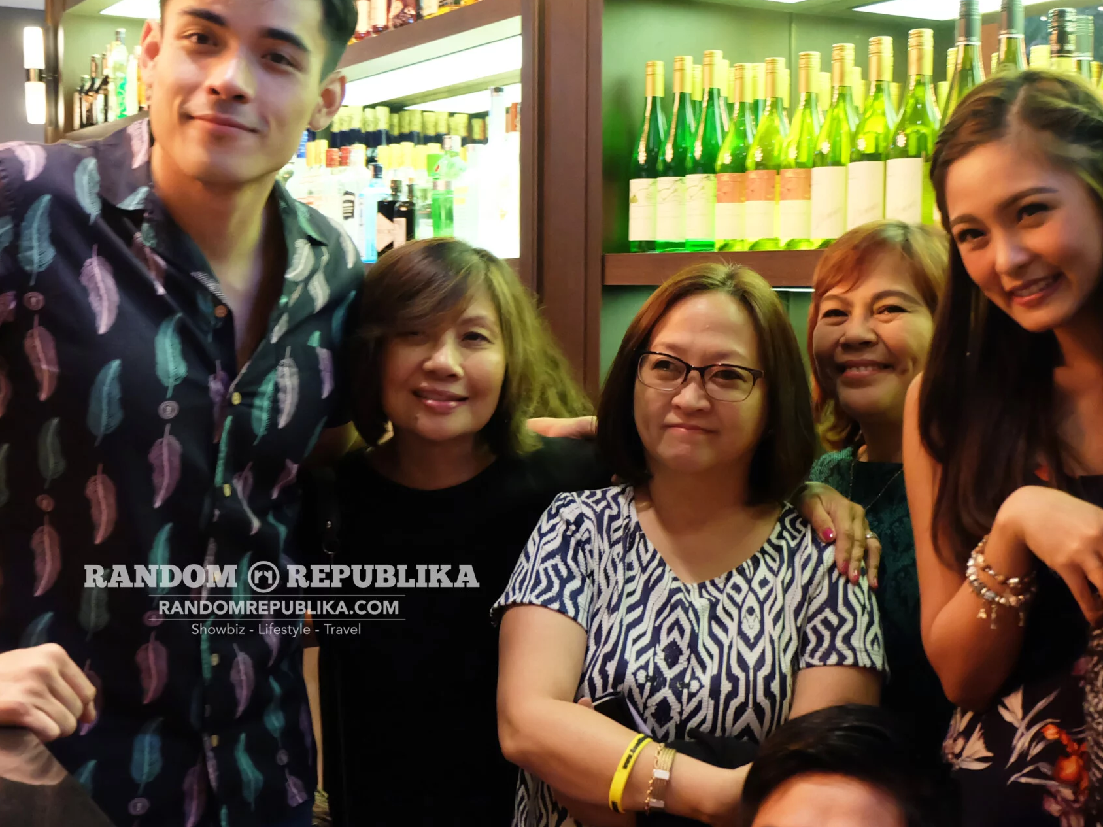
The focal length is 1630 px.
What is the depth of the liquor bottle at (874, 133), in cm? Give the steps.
Edges: (885, 36), (862, 224)
Physical size ~ 27.0 cm
Apparent size = sqrt((885 - 862)**2 + (224 - 36)**2) = 189 px
Distance = focal length * physical size / apparent size = 1630 * 27.0 / 189 = 232.9 cm
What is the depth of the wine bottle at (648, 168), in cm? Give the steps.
Edges: (657, 59), (639, 252)
Physical size ~ 33.5 cm
Apparent size = sqrt((657 - 639)**2 + (252 - 59)**2) = 194 px
Distance = focal length * physical size / apparent size = 1630 * 33.5 / 194 = 281.5 cm
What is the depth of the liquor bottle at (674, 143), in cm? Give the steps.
Edges: (685, 55), (666, 251)
Physical size ~ 33.2 cm
Apparent size = sqrt((685 - 666)**2 + (251 - 55)**2) = 197 px
Distance = focal length * physical size / apparent size = 1630 * 33.2 / 197 = 274.7 cm
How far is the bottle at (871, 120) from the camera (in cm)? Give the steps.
Edges: (885, 36), (862, 224)
Physical size ~ 27.0 cm
Apparent size = sqrt((885 - 862)**2 + (224 - 36)**2) = 189 px
Distance = focal length * physical size / apparent size = 1630 * 27.0 / 189 = 232.9 cm
